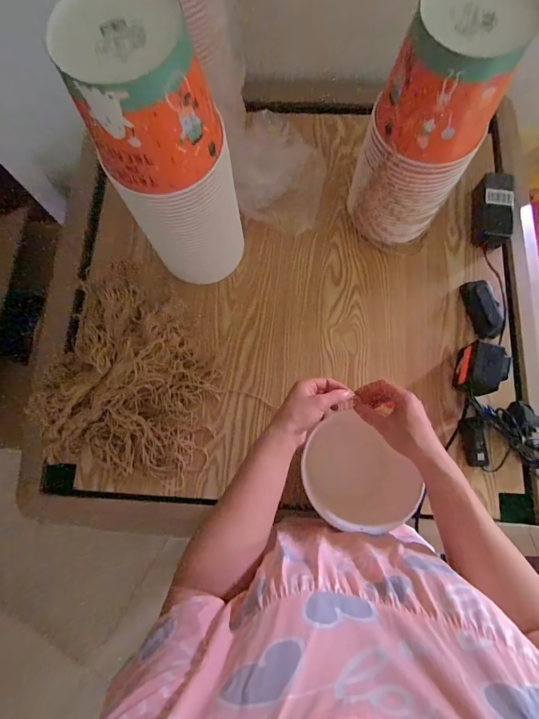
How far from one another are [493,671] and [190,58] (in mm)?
551

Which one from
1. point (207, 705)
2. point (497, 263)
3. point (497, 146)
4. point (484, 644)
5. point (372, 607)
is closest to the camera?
point (207, 705)

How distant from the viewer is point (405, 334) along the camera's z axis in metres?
0.663

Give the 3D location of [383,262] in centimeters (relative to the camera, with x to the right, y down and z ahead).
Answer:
(22.0, -18.8, 69.8)

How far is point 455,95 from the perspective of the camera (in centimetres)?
41.8

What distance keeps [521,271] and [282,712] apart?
0.758 meters

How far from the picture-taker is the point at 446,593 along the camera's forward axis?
0.305m

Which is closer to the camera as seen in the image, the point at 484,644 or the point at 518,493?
the point at 484,644

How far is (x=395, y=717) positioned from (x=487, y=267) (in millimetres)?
674

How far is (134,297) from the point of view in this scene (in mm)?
655

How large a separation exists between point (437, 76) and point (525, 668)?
0.558 meters

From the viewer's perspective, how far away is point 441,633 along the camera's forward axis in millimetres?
270

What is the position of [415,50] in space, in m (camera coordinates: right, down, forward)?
(0.167, -0.354, 0.412)

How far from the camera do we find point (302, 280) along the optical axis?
2.234 ft

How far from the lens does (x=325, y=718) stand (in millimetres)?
211

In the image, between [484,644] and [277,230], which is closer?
[484,644]

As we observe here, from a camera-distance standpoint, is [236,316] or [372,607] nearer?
[372,607]

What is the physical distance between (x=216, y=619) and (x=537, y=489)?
562 millimetres

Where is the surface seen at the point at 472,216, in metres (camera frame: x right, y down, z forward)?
(0.390, -0.275, 0.693)

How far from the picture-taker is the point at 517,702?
0.221 meters

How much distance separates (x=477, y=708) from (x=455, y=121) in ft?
1.851

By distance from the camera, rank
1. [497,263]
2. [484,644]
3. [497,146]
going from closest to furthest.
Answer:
[484,644]
[497,263]
[497,146]

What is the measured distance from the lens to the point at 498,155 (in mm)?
736
